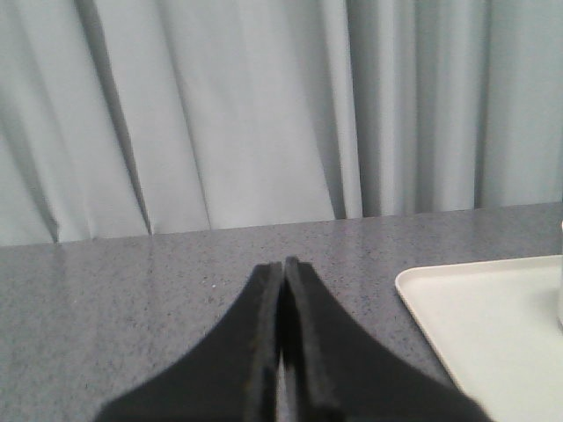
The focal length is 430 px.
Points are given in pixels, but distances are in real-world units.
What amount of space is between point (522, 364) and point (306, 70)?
0.436 metres

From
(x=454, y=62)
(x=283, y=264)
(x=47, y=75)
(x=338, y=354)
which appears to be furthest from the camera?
(x=454, y=62)

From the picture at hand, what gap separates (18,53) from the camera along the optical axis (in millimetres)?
573

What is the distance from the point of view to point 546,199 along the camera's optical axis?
26.21 inches

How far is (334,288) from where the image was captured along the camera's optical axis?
45.7cm

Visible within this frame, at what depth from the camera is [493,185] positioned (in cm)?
68.8

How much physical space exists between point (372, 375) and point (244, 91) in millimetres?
565

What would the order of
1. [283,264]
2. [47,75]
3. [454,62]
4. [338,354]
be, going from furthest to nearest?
[454,62] > [47,75] > [283,264] > [338,354]

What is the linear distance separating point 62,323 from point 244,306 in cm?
41.3

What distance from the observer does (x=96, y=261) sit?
1.877ft

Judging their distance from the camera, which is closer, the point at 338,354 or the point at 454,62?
the point at 338,354

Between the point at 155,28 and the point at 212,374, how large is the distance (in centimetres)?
57.2

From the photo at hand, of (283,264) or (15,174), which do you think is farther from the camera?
(15,174)

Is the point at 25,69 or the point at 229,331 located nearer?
the point at 229,331

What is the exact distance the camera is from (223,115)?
0.614 m

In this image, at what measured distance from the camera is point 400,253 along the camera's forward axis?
20.77 inches

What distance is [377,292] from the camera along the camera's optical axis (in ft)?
1.457

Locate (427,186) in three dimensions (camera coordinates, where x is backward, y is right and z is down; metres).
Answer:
(-0.686, 0.230, -0.007)

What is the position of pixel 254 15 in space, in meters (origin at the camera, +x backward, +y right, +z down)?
(-0.570, -0.036, -0.232)

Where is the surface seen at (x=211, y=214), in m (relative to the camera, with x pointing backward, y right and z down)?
(-0.654, -0.107, 0.036)

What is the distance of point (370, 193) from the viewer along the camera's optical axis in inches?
26.94

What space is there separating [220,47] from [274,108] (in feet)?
0.358

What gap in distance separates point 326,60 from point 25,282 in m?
0.483
